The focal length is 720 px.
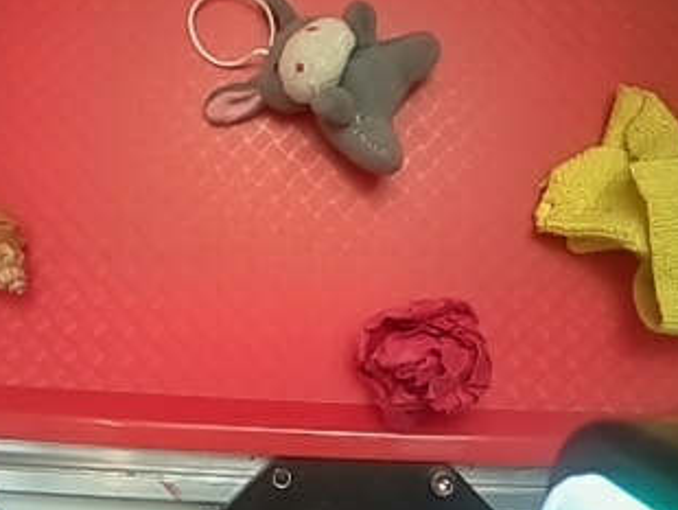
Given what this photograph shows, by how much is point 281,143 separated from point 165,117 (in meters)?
0.049

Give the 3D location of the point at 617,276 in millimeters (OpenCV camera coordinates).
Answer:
(114, 9, 306)

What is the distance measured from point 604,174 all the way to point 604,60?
5.8 centimetres

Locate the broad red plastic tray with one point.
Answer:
[25, 333]

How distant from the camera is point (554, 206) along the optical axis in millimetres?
290

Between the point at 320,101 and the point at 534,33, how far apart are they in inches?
4.50

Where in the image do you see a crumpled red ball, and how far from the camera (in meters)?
(425, 360), 0.260 meters

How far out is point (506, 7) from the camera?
0.309 metres

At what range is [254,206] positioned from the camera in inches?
11.40

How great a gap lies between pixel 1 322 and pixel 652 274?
0.248 metres

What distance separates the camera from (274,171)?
29.2 cm

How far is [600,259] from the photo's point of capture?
1.003 ft

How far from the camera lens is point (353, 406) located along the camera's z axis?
11.28 inches

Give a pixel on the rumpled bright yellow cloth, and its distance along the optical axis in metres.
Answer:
[650, 215], 0.265 metres

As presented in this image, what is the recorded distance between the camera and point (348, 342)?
11.42 inches

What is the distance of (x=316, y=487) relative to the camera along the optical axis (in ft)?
0.889

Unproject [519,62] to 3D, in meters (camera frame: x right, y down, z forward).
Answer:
(0.076, -0.080, 0.308)
